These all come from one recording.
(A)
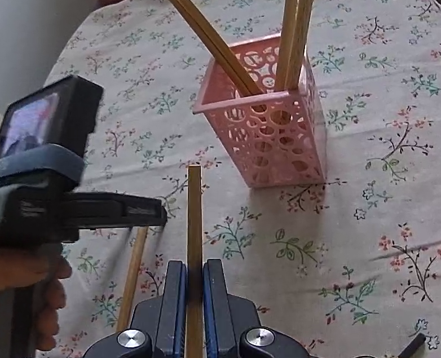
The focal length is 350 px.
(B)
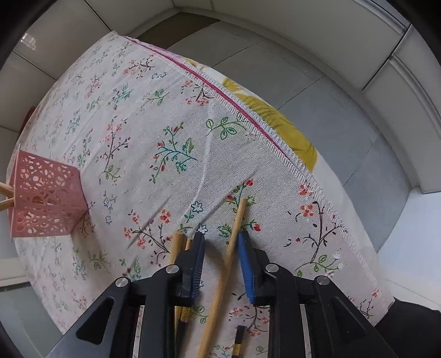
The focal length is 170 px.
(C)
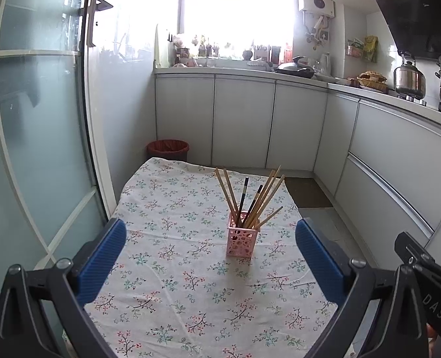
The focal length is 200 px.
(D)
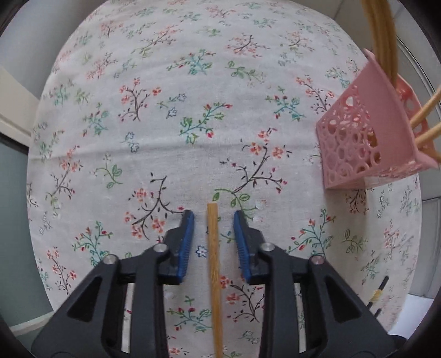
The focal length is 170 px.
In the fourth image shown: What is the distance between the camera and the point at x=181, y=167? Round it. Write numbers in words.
Thirteen centimetres.
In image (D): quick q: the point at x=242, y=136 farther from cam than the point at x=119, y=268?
Yes.
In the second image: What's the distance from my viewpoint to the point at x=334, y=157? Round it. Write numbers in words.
Forty-two centimetres.
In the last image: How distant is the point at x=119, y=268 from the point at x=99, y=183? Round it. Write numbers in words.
Ten centimetres.
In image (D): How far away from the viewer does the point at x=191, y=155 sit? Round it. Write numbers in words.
Thirteen centimetres.
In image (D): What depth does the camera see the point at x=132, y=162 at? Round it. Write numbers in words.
Thirteen centimetres.
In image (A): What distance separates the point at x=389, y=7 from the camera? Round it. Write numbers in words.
Thirty-six centimetres.
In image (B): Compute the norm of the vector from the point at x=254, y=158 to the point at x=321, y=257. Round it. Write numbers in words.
Ten centimetres.
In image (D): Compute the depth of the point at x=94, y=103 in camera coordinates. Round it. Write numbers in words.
Fifteen centimetres.
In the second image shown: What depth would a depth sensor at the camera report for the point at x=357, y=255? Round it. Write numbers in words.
Ten centimetres.
